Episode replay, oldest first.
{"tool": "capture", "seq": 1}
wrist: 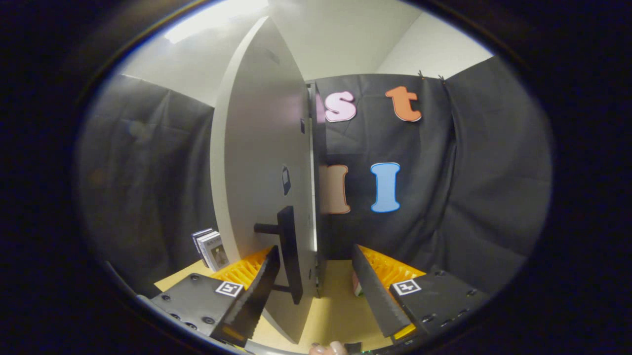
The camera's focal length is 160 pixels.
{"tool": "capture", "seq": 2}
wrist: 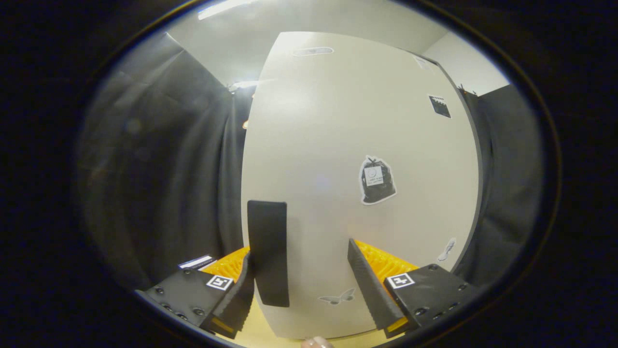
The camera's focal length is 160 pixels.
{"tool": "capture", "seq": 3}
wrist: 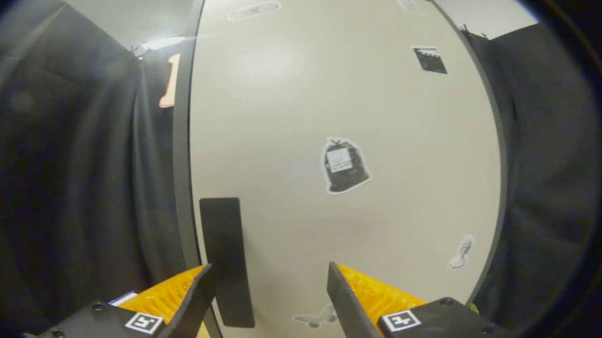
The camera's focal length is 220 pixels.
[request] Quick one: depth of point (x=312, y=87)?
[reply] ~178 mm
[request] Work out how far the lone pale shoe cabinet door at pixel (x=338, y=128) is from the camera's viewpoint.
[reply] ~179 mm
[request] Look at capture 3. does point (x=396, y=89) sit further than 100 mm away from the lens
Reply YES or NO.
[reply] YES
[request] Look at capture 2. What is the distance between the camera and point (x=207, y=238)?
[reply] ~627 mm
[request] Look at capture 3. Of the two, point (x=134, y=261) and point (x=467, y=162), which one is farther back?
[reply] point (x=134, y=261)
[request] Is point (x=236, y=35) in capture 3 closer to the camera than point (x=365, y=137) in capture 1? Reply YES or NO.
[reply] YES
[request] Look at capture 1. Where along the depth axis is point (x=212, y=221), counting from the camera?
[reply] ~1001 mm
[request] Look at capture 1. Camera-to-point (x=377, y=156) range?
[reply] ~817 mm
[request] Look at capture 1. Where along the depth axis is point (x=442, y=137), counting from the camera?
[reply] ~663 mm
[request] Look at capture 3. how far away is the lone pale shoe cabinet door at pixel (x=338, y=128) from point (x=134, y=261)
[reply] ~858 mm
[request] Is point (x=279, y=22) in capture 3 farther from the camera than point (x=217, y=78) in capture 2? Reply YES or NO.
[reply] NO
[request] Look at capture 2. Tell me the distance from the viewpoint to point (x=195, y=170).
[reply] ~623 mm
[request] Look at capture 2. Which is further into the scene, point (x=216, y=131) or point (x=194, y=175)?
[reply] point (x=216, y=131)
